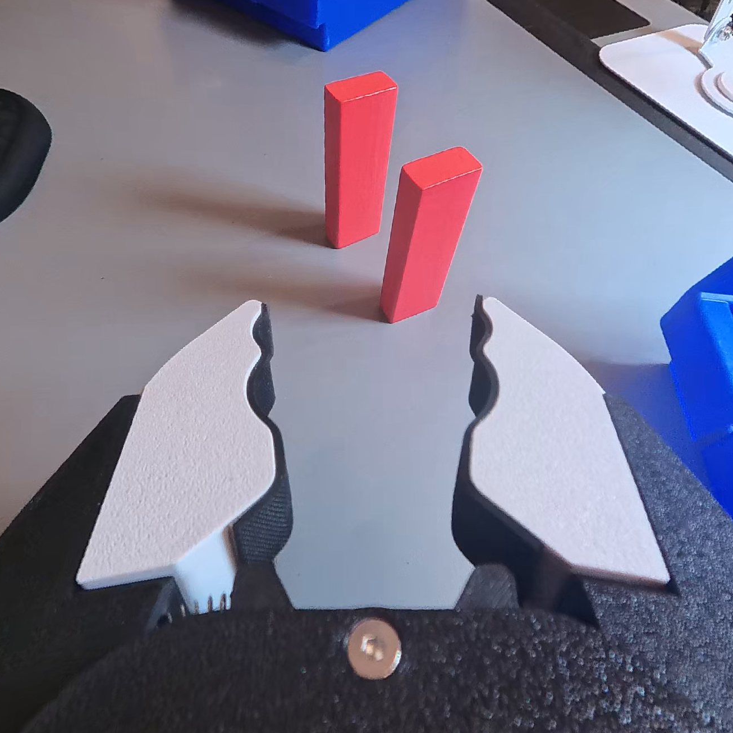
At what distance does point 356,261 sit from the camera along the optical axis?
10.06 inches

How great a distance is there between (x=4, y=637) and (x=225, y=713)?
0.101ft

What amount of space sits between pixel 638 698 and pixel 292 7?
1.384 feet

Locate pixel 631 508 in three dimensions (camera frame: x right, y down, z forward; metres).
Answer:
(0.040, 0.021, 0.070)

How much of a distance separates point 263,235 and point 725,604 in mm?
252

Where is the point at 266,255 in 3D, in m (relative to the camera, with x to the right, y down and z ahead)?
(-0.056, -0.066, 0.253)

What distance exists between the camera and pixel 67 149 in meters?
0.282

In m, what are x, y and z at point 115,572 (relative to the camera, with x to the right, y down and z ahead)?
(-0.034, 0.027, 0.064)

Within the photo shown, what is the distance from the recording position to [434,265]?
207 mm

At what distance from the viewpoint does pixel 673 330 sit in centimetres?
20.6

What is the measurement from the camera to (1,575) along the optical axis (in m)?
0.064

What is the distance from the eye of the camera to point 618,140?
325 mm

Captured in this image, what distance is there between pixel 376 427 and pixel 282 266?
4.19 inches

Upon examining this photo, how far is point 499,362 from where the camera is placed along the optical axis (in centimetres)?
9.9

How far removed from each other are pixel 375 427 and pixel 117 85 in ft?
1.038

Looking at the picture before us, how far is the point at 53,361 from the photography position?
0.216 metres

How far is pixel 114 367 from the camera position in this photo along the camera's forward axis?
21.7 centimetres
